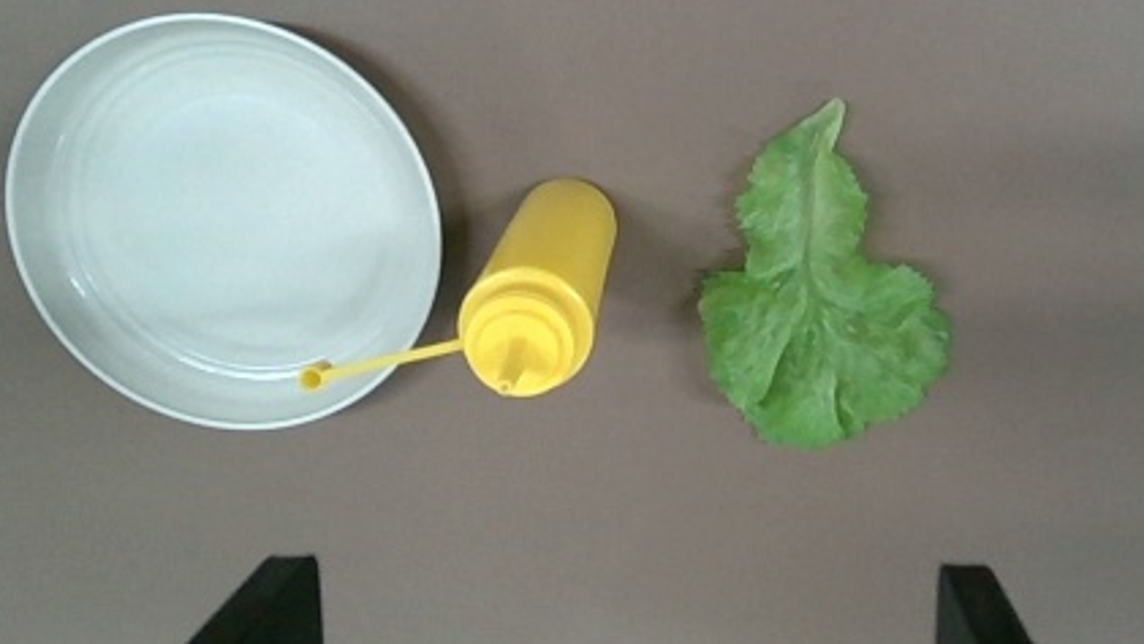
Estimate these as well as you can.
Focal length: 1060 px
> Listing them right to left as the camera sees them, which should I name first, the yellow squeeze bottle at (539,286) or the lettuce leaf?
The lettuce leaf
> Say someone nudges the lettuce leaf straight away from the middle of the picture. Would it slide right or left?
Right
